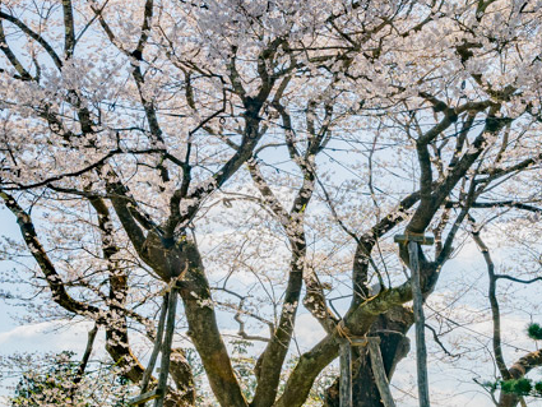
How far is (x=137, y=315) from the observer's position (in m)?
11.4

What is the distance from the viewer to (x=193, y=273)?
33.7 ft

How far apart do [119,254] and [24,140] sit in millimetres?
2616

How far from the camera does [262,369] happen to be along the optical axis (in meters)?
10.9

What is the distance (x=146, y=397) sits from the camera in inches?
384

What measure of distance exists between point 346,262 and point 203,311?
1.94 meters

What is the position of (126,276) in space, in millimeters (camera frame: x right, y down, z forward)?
(-1909, 968, 11889)

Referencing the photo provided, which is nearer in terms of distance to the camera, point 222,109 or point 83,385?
point 222,109

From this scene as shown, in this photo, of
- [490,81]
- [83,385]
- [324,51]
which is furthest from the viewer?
[83,385]

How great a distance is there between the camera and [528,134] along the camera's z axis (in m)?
9.06

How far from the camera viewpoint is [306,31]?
8.37m

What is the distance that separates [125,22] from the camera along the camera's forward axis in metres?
10.1

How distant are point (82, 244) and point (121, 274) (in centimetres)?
90

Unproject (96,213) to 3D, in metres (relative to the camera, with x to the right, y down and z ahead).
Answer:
(-2.24, 0.13, 11.53)

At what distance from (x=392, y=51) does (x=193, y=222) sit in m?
3.26

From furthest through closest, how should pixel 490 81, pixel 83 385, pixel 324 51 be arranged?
pixel 83 385, pixel 324 51, pixel 490 81

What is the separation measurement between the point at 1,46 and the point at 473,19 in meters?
5.40

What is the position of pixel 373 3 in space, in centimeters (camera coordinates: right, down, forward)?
(94, -184, 803)

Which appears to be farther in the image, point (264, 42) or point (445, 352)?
point (445, 352)

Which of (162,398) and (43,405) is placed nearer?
(162,398)

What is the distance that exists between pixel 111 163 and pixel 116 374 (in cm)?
456

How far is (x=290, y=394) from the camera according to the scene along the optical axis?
10.6 metres

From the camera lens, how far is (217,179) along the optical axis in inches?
363
